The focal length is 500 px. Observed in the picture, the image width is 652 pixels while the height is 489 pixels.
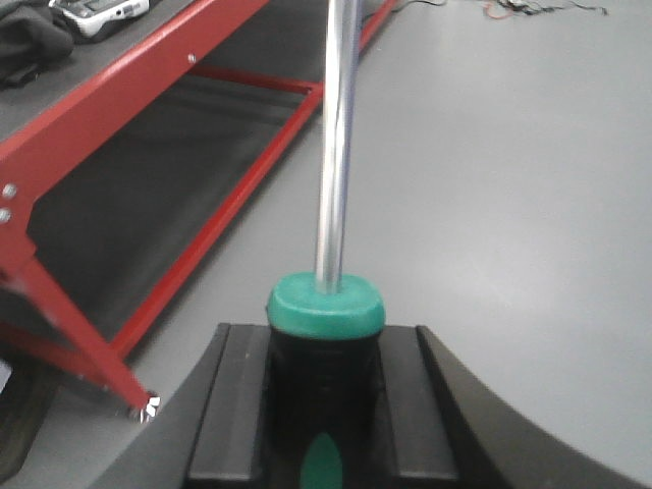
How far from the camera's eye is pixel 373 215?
1.657m

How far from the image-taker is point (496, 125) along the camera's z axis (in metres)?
1.959

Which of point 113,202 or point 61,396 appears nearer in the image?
point 61,396

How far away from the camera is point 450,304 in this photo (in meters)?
1.392

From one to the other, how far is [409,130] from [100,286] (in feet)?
4.046

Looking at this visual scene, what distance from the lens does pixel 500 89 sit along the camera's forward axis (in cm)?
213.9

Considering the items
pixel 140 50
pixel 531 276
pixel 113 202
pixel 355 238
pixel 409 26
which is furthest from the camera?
pixel 409 26

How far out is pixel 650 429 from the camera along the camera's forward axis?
112.4 centimetres

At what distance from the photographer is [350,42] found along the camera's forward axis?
92 millimetres

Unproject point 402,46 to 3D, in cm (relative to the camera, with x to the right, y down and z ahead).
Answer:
(37.7, -88.8, 248.5)

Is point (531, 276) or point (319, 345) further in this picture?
point (531, 276)

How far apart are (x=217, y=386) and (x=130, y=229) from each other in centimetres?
170.6

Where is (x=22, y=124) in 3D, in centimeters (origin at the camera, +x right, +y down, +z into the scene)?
(-47.5, -16.1, 79.6)

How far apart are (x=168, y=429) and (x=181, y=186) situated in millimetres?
1811

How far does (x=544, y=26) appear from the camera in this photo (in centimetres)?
250.9

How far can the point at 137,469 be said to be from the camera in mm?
72

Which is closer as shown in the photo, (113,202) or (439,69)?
(113,202)

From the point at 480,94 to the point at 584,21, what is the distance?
0.883 m

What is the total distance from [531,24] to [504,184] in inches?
49.76

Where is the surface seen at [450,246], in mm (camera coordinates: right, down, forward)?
(380, 57, 1539)

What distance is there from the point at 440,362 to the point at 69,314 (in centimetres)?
96.5

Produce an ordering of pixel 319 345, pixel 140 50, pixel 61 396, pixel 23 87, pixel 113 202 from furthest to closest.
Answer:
pixel 113 202
pixel 61 396
pixel 140 50
pixel 23 87
pixel 319 345

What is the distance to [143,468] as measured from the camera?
73 millimetres
